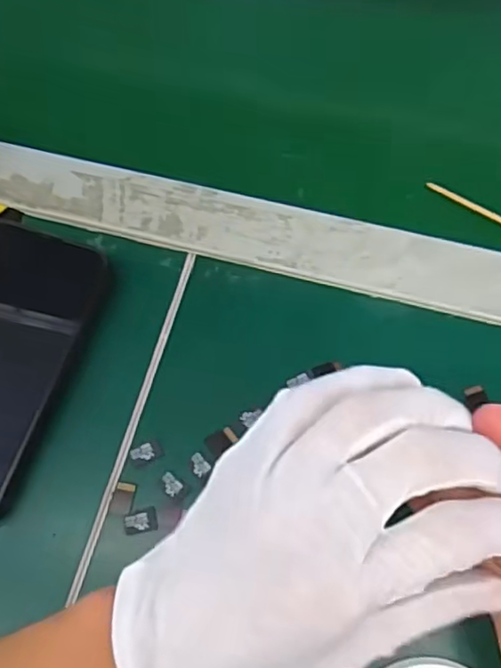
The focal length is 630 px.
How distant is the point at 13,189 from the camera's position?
1.212 ft

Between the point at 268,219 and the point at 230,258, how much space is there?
0.099 ft

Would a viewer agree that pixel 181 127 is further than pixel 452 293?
Yes

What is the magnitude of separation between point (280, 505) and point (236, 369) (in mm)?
131

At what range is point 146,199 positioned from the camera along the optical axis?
361 millimetres

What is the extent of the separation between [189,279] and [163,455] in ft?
0.316

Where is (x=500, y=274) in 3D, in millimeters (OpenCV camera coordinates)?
(131, -31, 333)

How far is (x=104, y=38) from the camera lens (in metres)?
0.826

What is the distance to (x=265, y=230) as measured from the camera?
348mm

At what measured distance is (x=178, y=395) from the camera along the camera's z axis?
12.53 inches

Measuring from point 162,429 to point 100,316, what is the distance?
0.070m

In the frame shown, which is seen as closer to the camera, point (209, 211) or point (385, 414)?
point (385, 414)

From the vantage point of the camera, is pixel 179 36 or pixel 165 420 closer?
pixel 165 420

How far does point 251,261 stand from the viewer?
13.58 inches

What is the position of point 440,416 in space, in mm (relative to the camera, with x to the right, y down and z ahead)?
(64, 28, 213)

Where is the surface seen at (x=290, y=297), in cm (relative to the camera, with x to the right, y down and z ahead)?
(2.1, -1.9, 33.5)

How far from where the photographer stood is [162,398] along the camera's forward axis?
318mm

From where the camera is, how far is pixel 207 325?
33.3 cm

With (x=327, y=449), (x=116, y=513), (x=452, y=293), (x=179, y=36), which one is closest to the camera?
(x=327, y=449)

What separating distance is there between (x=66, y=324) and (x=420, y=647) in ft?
0.754

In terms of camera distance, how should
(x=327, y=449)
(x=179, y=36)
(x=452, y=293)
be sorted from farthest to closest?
(x=179, y=36), (x=452, y=293), (x=327, y=449)

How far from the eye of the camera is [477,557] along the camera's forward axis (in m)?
0.193

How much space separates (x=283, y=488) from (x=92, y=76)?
751 millimetres
